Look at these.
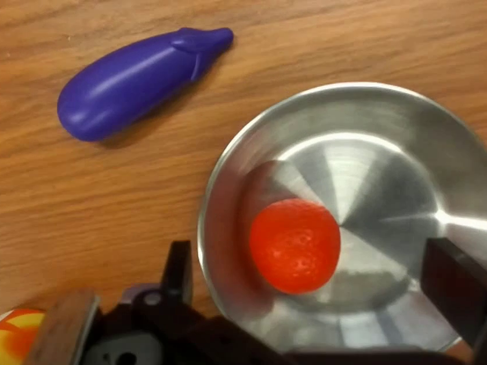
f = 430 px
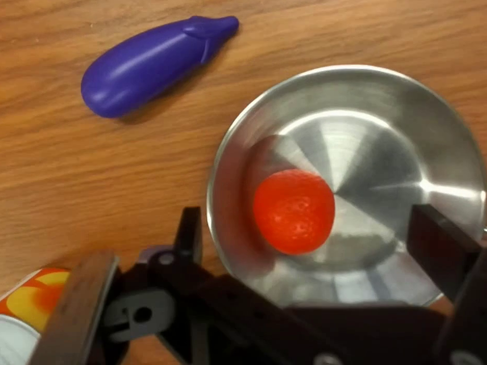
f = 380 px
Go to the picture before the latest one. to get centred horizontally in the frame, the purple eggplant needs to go right.
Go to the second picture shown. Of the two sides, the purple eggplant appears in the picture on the left.
